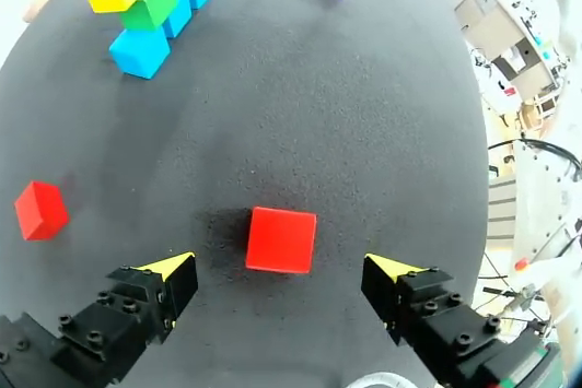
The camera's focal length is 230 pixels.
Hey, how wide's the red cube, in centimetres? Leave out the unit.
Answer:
3.1
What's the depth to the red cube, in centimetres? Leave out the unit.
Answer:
10.3
